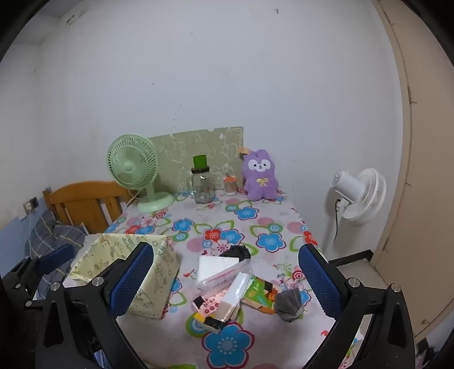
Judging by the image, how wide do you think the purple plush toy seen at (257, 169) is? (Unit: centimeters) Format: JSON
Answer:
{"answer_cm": 12.3}
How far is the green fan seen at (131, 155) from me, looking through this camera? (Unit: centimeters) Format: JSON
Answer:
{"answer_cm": 54.3}
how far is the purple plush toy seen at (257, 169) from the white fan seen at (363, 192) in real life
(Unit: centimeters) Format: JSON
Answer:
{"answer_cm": 50.5}
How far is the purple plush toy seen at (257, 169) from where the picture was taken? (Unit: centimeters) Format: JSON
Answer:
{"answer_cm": 68.6}
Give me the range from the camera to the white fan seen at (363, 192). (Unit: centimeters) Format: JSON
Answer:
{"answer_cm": 60.6}
